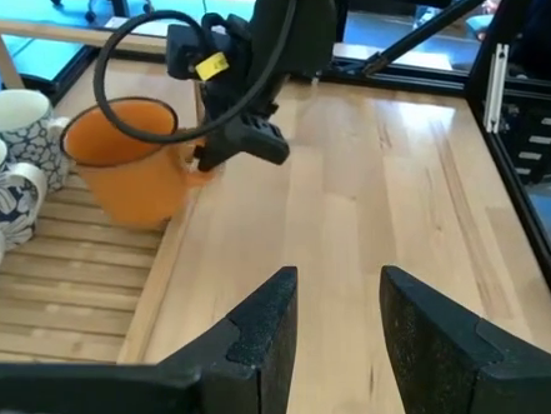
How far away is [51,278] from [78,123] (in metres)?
0.17

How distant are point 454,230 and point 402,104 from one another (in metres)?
0.31

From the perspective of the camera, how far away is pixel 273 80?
371mm

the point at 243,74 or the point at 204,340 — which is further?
the point at 243,74

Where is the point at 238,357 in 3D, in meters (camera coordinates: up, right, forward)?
(-0.022, -0.005, 0.060)

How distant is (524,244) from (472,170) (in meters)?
0.15

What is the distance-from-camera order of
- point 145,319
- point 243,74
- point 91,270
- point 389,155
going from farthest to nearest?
point 389,155, point 91,270, point 145,319, point 243,74

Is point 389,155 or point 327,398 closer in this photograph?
point 327,398

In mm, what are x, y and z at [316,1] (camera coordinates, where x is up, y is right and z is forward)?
(145, 29, 284)

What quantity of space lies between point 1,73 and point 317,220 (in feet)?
1.48

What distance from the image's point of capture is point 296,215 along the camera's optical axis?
0.54 meters

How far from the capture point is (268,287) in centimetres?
9.1

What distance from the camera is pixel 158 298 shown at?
0.43 m

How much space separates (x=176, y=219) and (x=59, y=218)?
0.471 feet

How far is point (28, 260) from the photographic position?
46.4cm

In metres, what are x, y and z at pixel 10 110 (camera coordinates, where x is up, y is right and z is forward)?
(0.109, -0.298, 0.473)

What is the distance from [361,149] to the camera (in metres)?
0.65

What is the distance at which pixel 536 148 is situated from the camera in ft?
2.67

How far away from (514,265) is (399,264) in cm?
15.4

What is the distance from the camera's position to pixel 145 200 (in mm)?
424

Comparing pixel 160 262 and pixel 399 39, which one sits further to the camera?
pixel 399 39

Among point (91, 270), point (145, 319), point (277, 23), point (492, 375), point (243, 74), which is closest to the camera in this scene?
point (492, 375)

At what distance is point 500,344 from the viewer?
0.06 m
